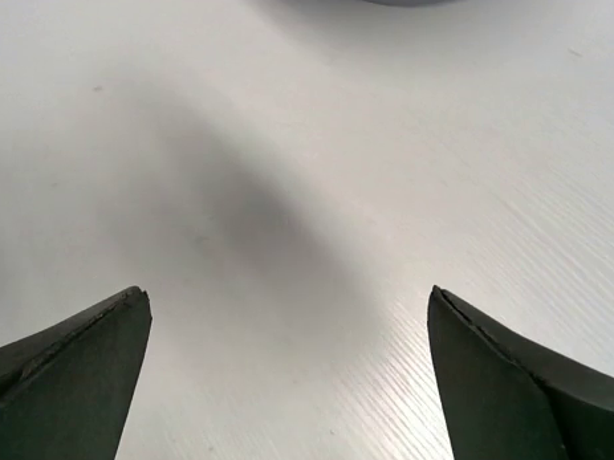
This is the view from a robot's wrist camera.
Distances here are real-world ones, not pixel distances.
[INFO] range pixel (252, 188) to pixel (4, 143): 0.24 m.
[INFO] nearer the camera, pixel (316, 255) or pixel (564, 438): Pixel (564, 438).
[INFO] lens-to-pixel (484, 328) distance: 0.11 m.
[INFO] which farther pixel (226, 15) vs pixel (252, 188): Pixel (226, 15).
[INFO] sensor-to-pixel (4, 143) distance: 0.45 m.
